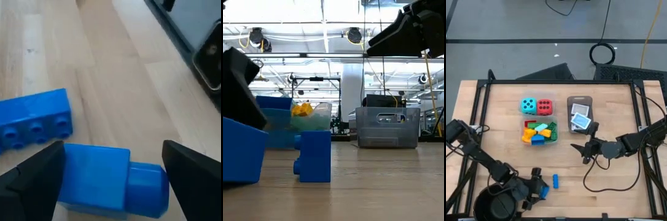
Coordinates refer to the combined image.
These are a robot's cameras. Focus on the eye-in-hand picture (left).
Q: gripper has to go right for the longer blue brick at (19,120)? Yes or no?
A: No
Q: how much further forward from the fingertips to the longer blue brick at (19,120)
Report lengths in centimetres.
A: 1.2 centimetres
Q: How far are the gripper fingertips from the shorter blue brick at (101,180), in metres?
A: 0.020 metres
